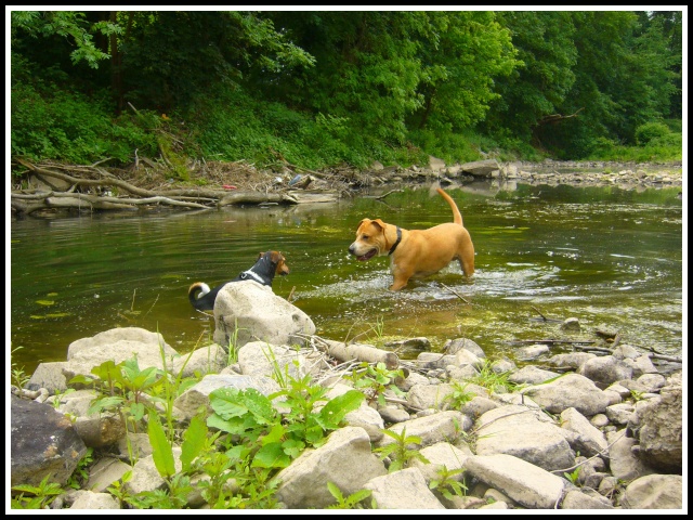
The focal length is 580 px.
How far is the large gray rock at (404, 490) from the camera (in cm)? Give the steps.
Edge pixels: (364, 486), (445, 508)
Actual size ~ 35.9 cm
Size in pixels = sqrt((445 - 364)**2 + (508 - 486)**2) = 84 px
Distance = focal length * actual size / size in pixels = 580 * 35.9 / 84 = 247.9 cm
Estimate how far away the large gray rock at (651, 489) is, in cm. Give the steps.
Edge pixels: (621, 496), (682, 497)
Actual size ~ 26.4 cm
Size in pixels = sqrt((682 - 621)**2 + (497 - 496)**2) = 61 px
Distance = focal length * actual size / size in pixels = 580 * 26.4 / 61 = 251.0 cm
